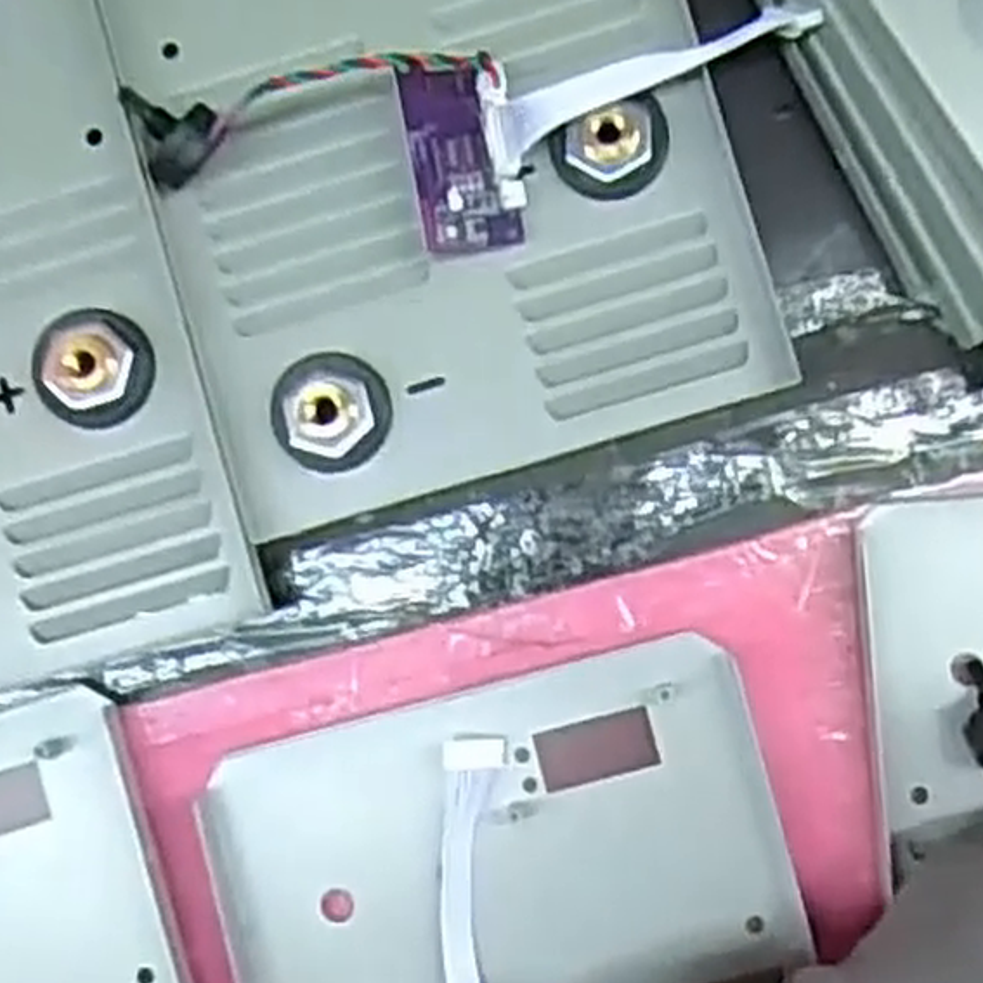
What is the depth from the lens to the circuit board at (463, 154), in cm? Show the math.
Opposite edges: (446, 69), (480, 253)
Physical size across the view ≈ 5.9 cm
Apparent size = sqrt((480 - 446)^2 + (253 - 69)^2) = 187 px
Focal length ≈ 1320 px
Distance = focal length * physical size / apparent size = 1320 * 5.9 / 187 = 41.6 cm
